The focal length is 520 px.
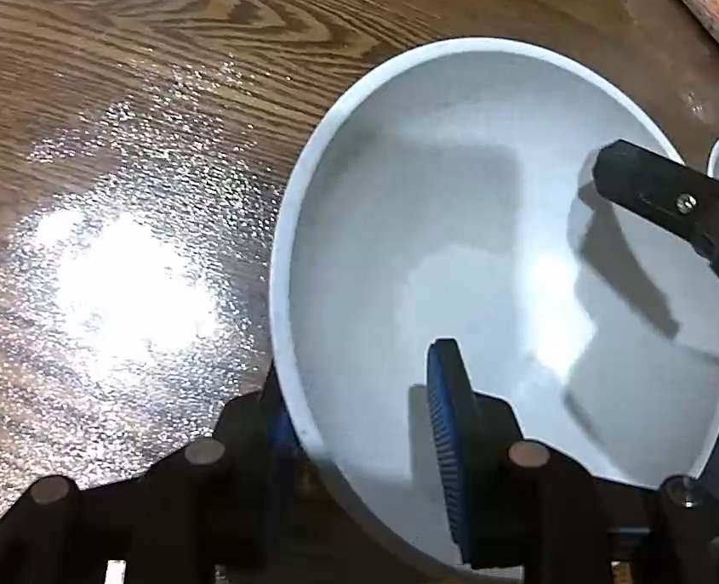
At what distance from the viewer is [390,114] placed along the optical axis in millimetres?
127

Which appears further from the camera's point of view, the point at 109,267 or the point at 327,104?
the point at 327,104

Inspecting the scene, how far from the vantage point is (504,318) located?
0.537ft

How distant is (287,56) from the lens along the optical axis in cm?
18.3

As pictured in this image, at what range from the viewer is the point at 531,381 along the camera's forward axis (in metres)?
0.161

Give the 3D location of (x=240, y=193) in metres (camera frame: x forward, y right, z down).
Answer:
(0.164, -0.039, -0.031)

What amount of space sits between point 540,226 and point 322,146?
0.088m

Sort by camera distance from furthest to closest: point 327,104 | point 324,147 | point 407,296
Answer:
point 327,104
point 407,296
point 324,147

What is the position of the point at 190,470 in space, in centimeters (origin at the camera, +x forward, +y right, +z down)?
(7.6, -2.6, 2.9)

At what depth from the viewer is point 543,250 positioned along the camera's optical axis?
6.47 inches

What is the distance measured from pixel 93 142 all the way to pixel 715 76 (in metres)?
0.380

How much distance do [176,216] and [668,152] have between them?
0.160m

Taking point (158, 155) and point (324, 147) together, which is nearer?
point (324, 147)

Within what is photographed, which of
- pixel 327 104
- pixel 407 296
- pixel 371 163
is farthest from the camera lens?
pixel 327 104

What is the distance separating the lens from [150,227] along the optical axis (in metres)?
0.153

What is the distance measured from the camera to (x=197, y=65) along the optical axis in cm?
17.2

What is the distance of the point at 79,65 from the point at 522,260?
0.566ft

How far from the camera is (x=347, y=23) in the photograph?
0.197m

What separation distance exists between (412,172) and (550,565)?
0.367ft

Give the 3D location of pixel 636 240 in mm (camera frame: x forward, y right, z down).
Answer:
(154, 91, -15)

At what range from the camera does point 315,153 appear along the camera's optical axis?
107 millimetres

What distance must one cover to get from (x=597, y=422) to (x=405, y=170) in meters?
0.099

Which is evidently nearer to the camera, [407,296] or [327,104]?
[407,296]
